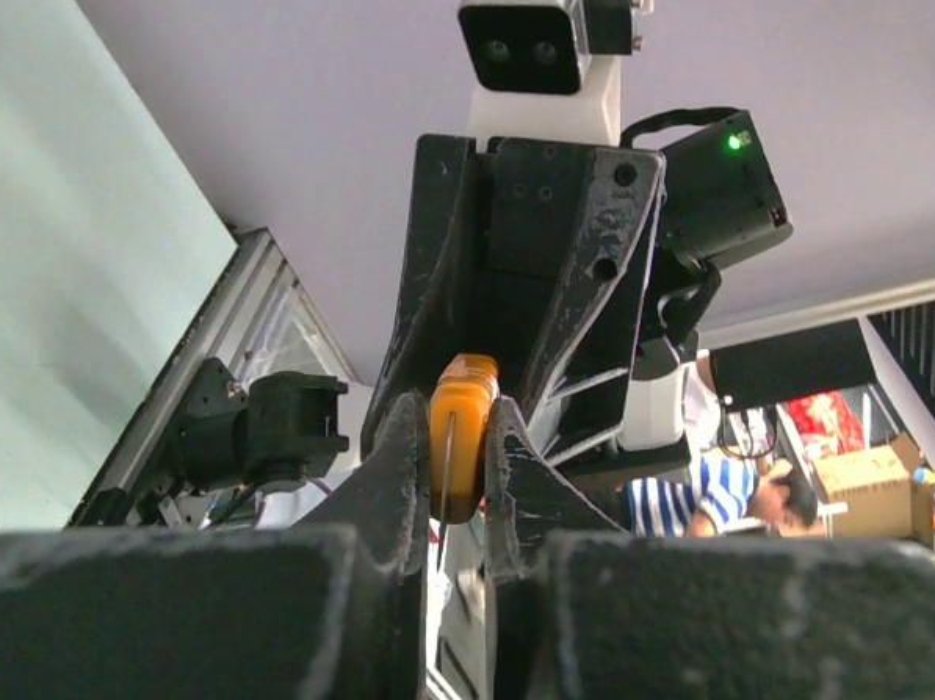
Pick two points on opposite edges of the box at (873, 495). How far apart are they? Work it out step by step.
Physical span: about 43.1 cm
Endpoints: (833, 504), (910, 488)
Span in the image = sqrt((910 - 833)^2 + (504 - 488)^2) = 79 px
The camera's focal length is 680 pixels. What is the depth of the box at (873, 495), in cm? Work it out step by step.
Distance = focal length * physical span / span in the image = 680 * 43.1 / 79 = 371.0 cm
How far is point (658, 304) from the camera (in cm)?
34.8
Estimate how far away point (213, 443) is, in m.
0.55
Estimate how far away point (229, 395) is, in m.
0.64
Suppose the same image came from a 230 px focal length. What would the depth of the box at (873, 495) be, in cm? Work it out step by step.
Distance = focal length * physical span / span in the image = 230 * 43.1 / 79 = 125.5 cm
